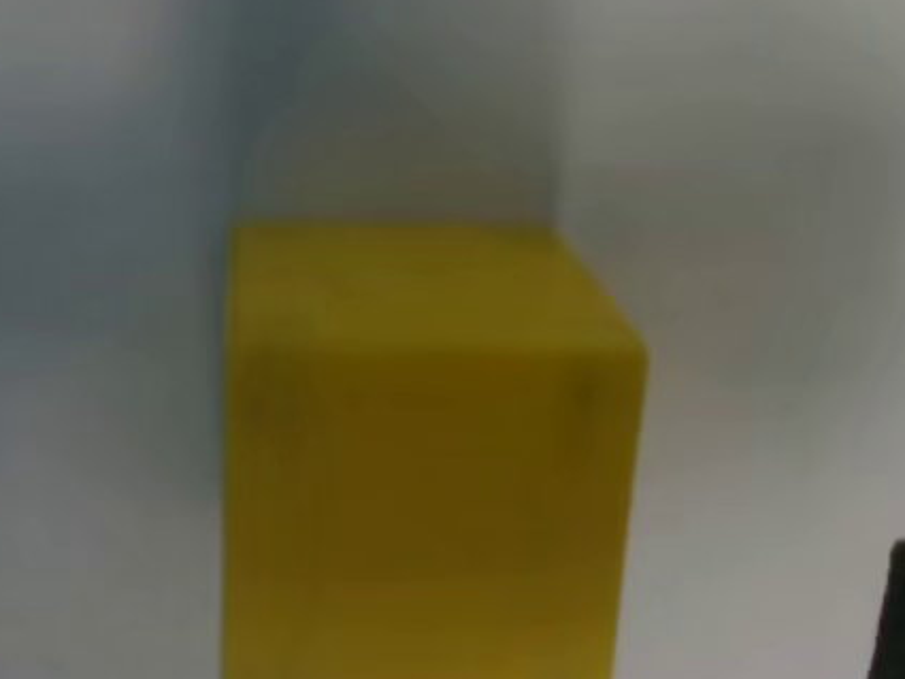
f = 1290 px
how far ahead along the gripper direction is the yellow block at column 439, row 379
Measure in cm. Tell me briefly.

1.2 cm ahead.

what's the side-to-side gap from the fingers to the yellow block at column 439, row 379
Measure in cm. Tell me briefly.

It's 0.5 cm to the right.

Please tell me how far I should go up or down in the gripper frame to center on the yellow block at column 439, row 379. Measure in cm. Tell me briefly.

Target offset 1.5 cm up.

